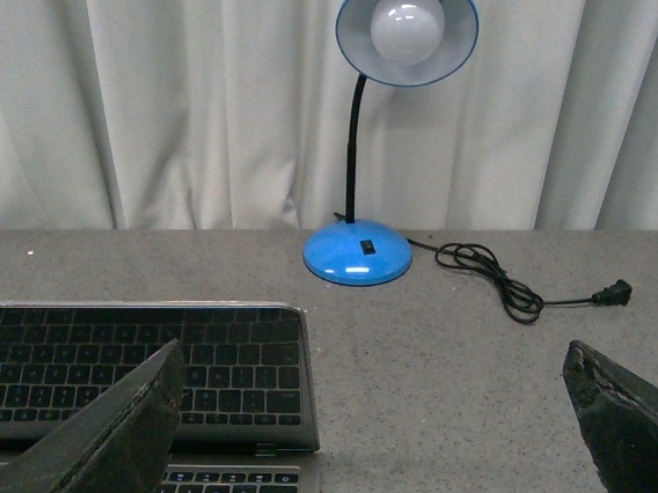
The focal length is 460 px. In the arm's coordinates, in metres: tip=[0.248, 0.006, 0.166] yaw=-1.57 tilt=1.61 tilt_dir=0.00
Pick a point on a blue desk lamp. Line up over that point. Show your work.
Blue desk lamp: pixel (396, 35)
Where the gripper would land: below the picture
Offset right in the picture ≈ 0.048 m
Offset up in the picture ≈ 0.328 m
Picture right, in the arm's axes = (cos(yaw), sin(yaw)) = (cos(-1.57), sin(-1.57)) = (0.001, -1.000)
Picture up, in the arm's axes = (-sin(yaw), cos(yaw)) = (1.000, 0.001)
Move = offset right × picture right + offset up × picture up = 0.048 × (0.001, -1.000) + 0.328 × (1.000, 0.001) = (0.328, -0.048) m
Goal = tip + move = (0.248, 0.006) + (0.328, -0.048) = (0.576, -0.042) m
Length of the move = √(0.328² + (-0.048)²) = 0.331 m
Lined up already (within 0.02 m)? 0.331 ≥ 0.02, so no
